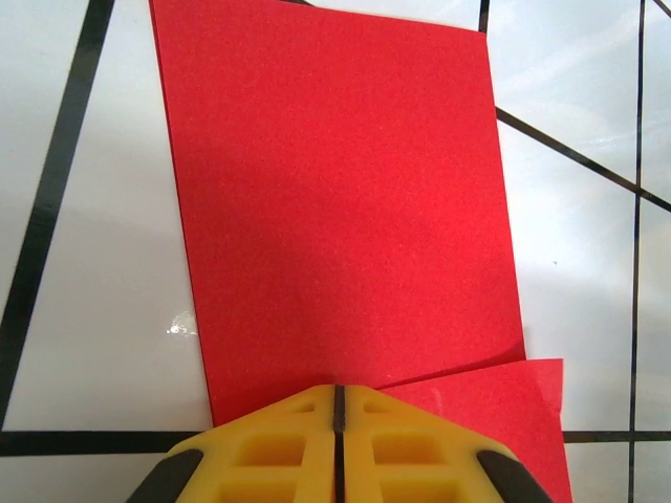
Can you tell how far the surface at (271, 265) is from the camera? The estimated depth of the surface at (271, 265) from the camera is 0.091 meters.
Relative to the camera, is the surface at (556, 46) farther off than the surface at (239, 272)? yes
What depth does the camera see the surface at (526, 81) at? The surface at (526, 81) has a depth from the camera of 0.142 meters.
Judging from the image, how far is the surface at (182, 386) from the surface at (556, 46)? The distance separating the surface at (182, 386) and the surface at (556, 46) is roughly 0.169 meters.
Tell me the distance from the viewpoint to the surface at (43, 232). The surface at (43, 232) sits 0.071 meters from the camera.
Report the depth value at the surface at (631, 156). The surface at (631, 156) lies at roughly 0.175 meters from the camera.
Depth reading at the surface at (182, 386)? The distance from the camera to the surface at (182, 386) comes out to 0.080 meters.
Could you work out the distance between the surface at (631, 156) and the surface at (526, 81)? The distance from the surface at (631, 156) to the surface at (526, 81) is 0.071 meters.
